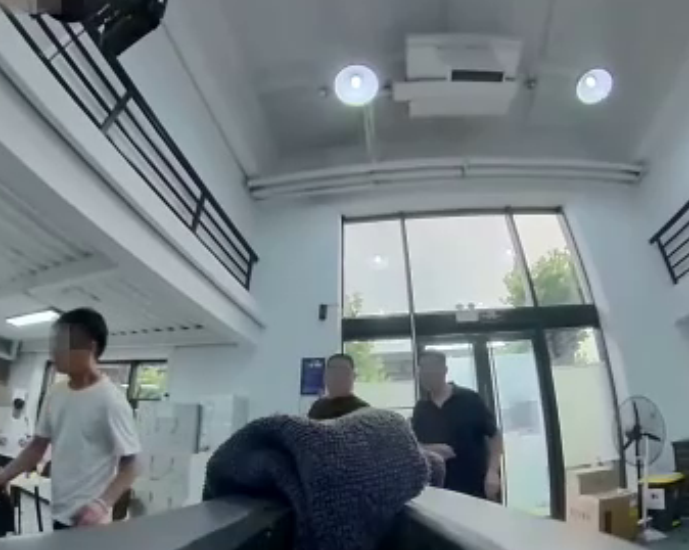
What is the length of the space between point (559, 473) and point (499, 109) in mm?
4580

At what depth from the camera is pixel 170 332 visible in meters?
3.834

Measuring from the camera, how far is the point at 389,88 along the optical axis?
150.20 inches

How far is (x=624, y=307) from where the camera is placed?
3.181m

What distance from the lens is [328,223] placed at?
4.456 meters

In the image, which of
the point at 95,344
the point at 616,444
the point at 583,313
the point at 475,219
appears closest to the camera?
the point at 95,344

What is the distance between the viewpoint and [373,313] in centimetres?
390.8

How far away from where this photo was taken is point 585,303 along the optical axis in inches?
141.65

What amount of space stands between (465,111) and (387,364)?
3459 millimetres

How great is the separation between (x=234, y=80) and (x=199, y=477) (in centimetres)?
472.9

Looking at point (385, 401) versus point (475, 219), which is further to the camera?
point (475, 219)

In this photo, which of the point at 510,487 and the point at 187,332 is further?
the point at 187,332

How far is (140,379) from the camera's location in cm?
390.7

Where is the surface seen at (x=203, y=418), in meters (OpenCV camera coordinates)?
(-1.570, 1.534, 2.960)

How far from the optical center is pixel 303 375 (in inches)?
132.73

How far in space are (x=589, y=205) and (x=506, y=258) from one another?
1.708 metres

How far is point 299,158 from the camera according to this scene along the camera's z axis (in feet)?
16.577

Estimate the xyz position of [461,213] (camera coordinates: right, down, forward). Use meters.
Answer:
(1.763, -0.965, 4.560)

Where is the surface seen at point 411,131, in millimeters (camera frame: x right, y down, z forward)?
(1038, -2256, 4657)

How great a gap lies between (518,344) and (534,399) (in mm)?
715

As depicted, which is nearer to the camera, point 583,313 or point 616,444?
point 616,444

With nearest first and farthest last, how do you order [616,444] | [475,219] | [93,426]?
[93,426], [616,444], [475,219]

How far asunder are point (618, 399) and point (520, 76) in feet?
14.732
